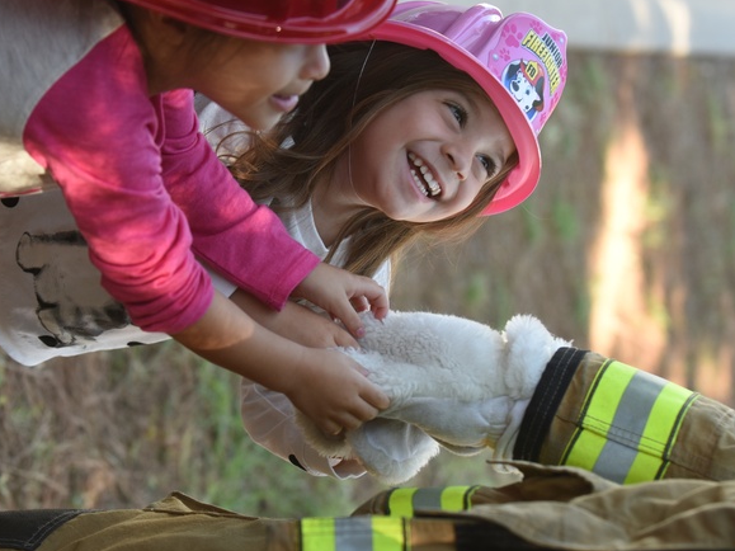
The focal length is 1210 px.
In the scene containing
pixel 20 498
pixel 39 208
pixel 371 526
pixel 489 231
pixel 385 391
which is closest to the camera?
pixel 371 526

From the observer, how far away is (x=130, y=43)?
1584 mm

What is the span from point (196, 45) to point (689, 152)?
4.81 m

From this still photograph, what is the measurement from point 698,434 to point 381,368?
447mm

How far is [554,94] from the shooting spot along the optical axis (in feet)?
7.43

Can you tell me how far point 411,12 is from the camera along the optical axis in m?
2.23

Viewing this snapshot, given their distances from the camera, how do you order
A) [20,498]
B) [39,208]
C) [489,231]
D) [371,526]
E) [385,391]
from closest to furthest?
1. [371,526]
2. [385,391]
3. [39,208]
4. [20,498]
5. [489,231]

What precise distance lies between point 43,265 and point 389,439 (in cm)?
70

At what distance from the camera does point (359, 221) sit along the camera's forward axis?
7.31ft

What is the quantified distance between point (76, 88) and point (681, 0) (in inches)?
203

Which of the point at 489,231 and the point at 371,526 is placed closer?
the point at 371,526

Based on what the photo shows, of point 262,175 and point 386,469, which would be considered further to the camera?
point 262,175

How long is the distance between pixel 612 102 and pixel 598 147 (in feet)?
0.79

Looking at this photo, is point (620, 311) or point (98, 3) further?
point (620, 311)

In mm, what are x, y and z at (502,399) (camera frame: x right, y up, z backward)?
(186, -171, -1694)

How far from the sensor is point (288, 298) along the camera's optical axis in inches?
75.5

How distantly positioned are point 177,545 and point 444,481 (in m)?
2.89

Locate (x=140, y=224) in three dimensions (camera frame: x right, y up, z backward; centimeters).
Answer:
(-30, 7, -158)

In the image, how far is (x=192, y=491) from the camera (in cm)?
357

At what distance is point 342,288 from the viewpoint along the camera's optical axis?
1900mm

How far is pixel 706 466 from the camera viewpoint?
1.57m

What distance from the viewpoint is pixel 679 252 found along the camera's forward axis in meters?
5.79

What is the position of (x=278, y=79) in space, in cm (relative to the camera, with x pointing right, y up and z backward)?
(-12, 26, -161)
